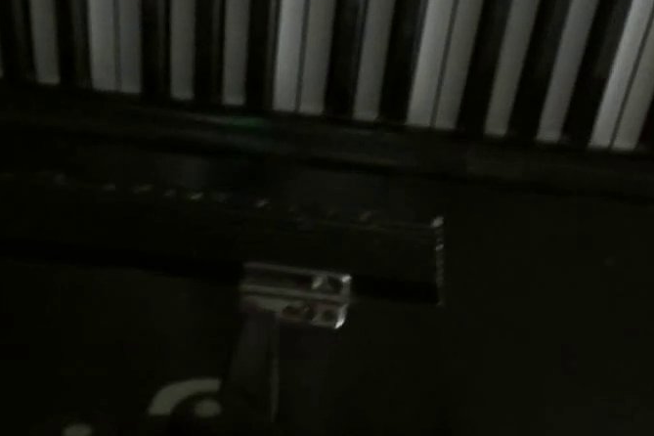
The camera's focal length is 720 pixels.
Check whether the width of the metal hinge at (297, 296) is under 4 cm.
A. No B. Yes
B

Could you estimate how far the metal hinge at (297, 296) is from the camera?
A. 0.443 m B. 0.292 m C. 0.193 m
B

